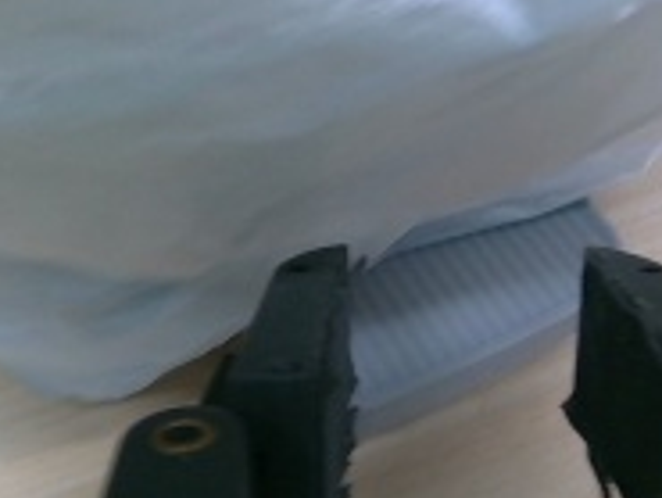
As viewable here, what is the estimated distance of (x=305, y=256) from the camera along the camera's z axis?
107 millimetres

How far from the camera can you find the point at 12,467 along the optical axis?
0.151 metres

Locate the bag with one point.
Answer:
(234, 77)

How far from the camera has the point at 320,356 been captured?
0.263ft

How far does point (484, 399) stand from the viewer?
6.20 inches

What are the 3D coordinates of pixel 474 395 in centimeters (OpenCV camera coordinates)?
(3.0, 3.0, 15.8)

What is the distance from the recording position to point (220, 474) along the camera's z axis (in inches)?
2.59

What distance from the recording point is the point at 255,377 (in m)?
0.076

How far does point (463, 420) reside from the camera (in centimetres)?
15.4

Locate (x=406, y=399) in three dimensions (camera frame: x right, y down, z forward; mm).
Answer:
(14, 29, 146)

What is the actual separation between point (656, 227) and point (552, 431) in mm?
64

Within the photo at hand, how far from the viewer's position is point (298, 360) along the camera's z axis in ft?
0.260

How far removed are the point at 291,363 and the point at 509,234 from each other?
0.342ft
